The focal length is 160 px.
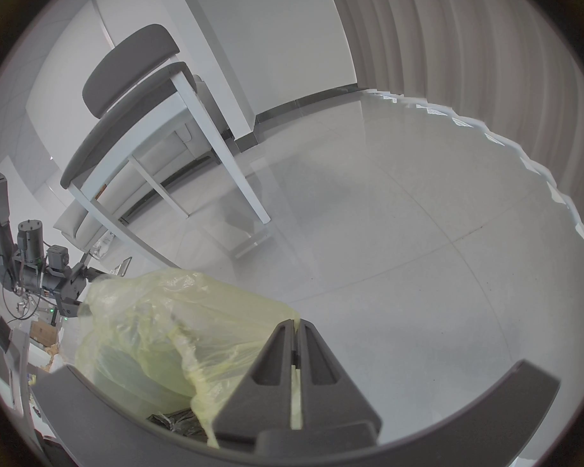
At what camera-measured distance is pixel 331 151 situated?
0.635 m

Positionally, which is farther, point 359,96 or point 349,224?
point 359,96

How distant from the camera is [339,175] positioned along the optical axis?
516 mm

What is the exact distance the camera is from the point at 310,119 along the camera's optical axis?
105.1cm

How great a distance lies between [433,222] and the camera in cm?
30.3

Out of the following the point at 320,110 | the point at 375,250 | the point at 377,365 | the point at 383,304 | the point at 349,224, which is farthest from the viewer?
the point at 320,110

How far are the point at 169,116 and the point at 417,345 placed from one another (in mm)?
594

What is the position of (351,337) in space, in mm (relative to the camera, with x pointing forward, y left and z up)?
(239, -100, -175)

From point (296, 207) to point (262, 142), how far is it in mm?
784

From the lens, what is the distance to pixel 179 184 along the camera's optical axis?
3.880ft

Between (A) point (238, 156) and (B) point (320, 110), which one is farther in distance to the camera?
(B) point (320, 110)

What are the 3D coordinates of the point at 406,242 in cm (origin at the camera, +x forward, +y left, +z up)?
(30.4, -24.2, -1.9)

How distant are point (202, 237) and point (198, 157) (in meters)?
0.736

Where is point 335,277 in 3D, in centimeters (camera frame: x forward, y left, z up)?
(31.8, -8.7, -8.8)

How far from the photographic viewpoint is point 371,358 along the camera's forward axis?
0.678ft

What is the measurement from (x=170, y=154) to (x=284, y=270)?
1.125m

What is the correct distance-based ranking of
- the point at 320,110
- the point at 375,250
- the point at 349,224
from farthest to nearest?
the point at 320,110 > the point at 349,224 > the point at 375,250

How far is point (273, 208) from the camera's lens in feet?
1.716

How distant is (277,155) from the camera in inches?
31.17

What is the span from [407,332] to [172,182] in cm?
188.5

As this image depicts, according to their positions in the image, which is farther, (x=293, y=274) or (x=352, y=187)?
(x=352, y=187)

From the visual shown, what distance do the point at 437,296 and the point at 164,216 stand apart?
1278mm

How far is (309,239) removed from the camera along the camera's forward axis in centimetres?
39.9
